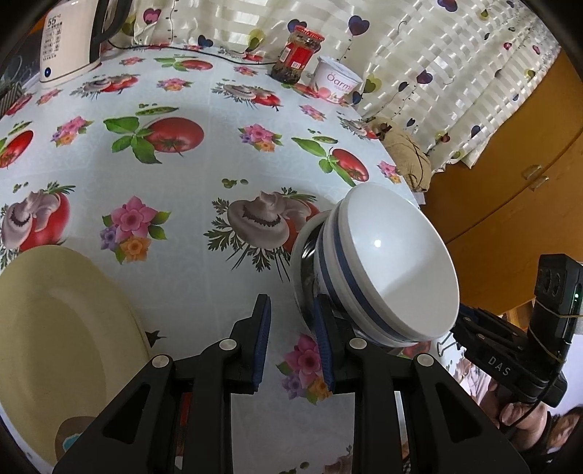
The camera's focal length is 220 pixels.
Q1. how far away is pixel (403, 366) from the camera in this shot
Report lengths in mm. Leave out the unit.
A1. 66

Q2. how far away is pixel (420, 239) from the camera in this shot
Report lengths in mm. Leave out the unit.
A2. 161

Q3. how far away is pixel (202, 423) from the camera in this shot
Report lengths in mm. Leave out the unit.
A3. 41

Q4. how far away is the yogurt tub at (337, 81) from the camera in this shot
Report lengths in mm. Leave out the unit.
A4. 377

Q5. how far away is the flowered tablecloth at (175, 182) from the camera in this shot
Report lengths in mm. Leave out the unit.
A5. 173

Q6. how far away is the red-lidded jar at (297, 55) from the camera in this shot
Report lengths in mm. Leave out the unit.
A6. 325

